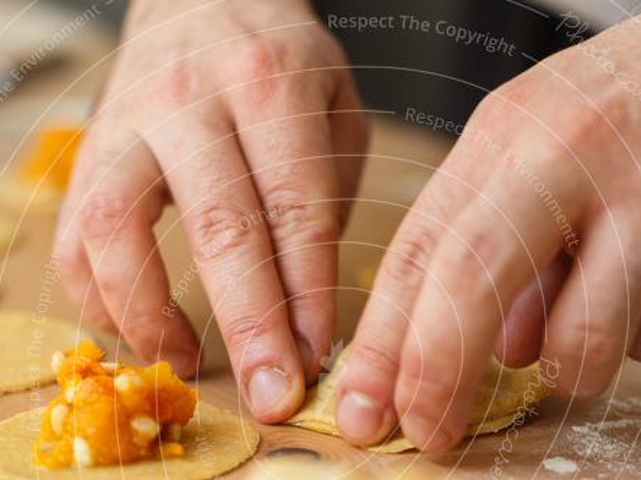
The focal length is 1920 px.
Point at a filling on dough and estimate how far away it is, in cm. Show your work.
Position in the image: (112, 411)
Edges: (44, 420), (196, 404)
Apparent span = √((196 − 44)² + (420 − 404)²) = 153 px
Actual span ≈ 4.0 cm
Distance = focal length × actual span ÷ apparent span = 1920 × 4.0 ÷ 153 = 50.2 cm
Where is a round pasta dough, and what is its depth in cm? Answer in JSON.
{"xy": [197, 464], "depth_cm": 50.4}
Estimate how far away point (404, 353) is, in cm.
48.6
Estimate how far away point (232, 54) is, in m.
0.566
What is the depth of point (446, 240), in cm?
48.1
